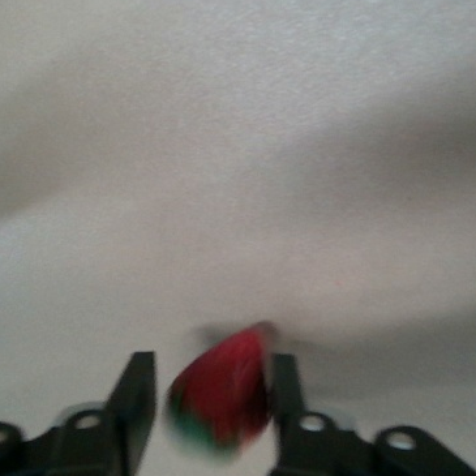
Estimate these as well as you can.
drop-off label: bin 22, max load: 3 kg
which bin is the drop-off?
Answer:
bin 22
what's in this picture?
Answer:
A blurry red and green object that looks like a strawberry sits by two black gripper fingers over a plain pale surface.
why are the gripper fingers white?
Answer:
They're not white, they're black.
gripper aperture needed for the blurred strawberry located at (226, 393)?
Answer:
1.3 inches
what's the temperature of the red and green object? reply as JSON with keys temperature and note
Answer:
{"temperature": null, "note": "can't tell from a photo"}
